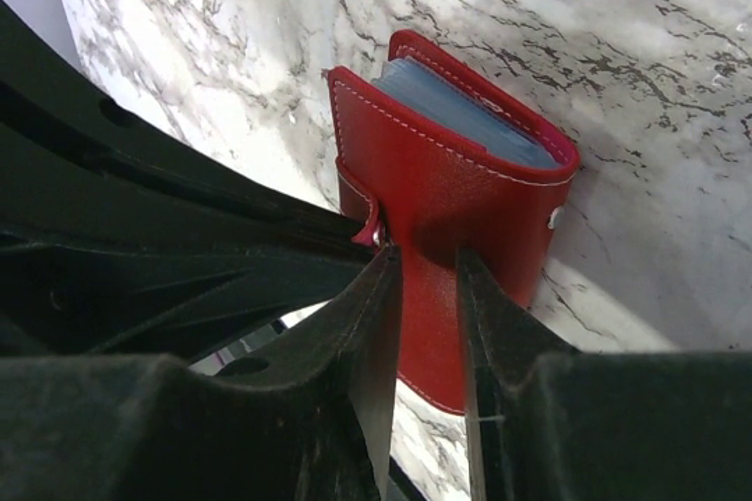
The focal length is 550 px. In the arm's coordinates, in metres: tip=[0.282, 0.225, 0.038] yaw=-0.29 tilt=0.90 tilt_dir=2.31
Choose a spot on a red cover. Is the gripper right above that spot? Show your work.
Red cover: pixel (423, 184)
Going straight down, the gripper lands at: (440, 254)
Gap right in the image ≈ -0.003 m
Gap up in the image ≈ 0.021 m
Image right, in the arm's axes = (cos(yaw), sin(yaw)) = (cos(-0.29), sin(-0.29)) = (0.958, -0.286)
Image up, in the arm's axes = (-sin(yaw), cos(yaw)) = (0.286, 0.958)
Move = gap right · image right + gap up · image up = -0.003 · (0.958, -0.286) + 0.021 · (0.286, 0.958) = (0.003, 0.021) m
Target = tip + move = (0.282, 0.225) + (0.003, 0.021) = (0.285, 0.246) m
Length of the move = √(0.003² + 0.021²) = 0.021 m
Lined up (within 0.02 m)? 0.021 ≥ 0.02, so no
